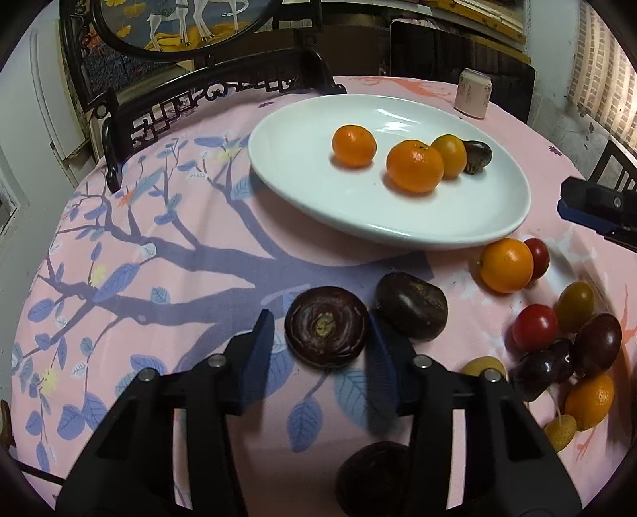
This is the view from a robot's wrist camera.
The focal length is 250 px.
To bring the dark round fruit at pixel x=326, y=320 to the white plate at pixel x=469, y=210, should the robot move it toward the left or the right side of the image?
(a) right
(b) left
a
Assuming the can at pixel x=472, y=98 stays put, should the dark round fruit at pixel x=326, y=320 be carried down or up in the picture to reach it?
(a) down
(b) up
b
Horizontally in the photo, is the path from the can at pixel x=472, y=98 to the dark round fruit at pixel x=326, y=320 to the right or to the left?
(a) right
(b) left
b
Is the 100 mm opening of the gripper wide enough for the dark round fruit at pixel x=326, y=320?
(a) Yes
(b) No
a
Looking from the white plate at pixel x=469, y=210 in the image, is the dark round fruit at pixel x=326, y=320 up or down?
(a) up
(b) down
b
